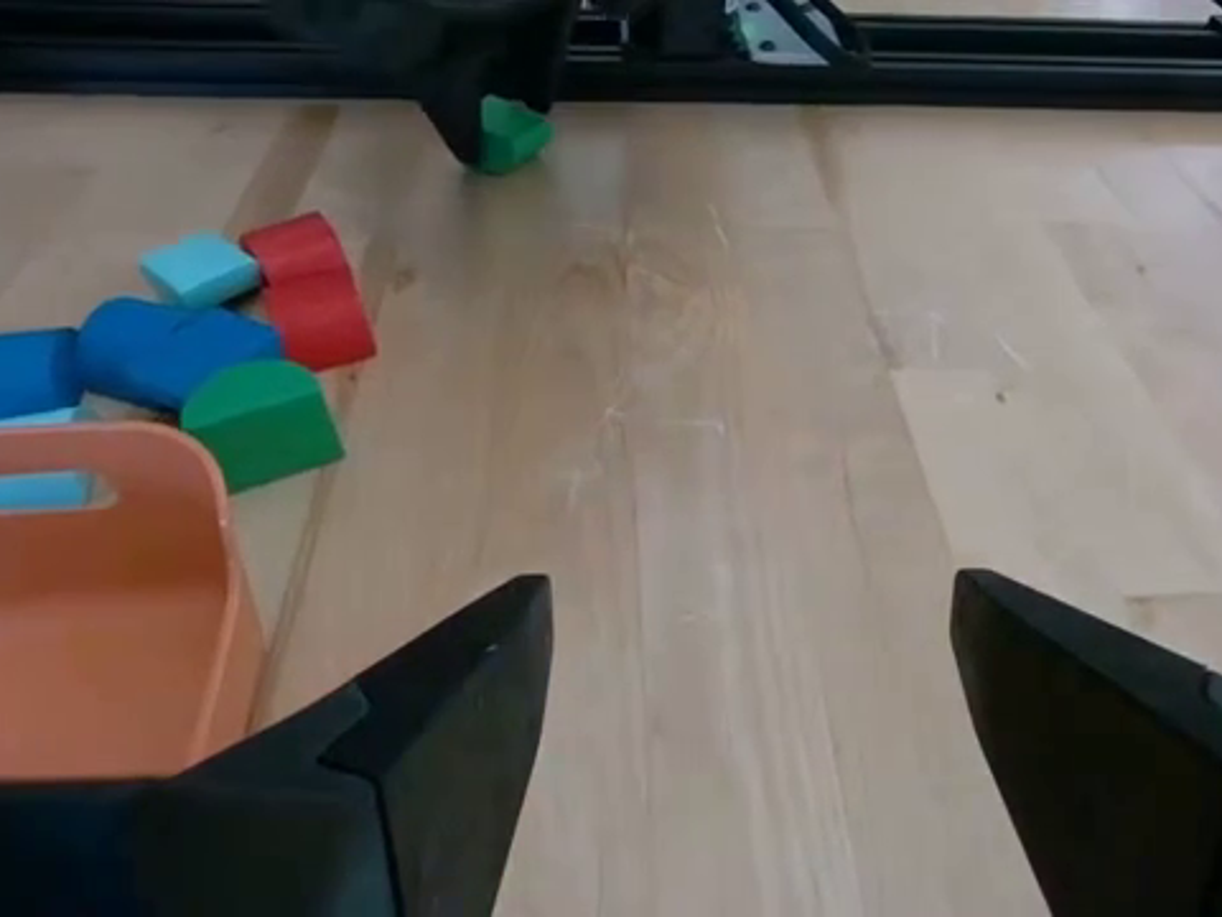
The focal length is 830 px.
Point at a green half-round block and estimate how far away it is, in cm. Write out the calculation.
Position in the image: (255, 416)
Edges: (238, 365), (275, 476)
Apparent size = sqrt((275 - 238)**2 + (476 - 365)**2) = 117 px
Real size ~ 3.4 cm
Distance = focal length * real size / apparent size = 830 * 3.4 / 117 = 24.1 cm
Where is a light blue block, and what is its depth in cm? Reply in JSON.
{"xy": [52, 487], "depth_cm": 19.3}
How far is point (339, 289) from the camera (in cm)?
29.0
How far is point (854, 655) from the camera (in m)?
0.222
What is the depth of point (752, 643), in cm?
22.3
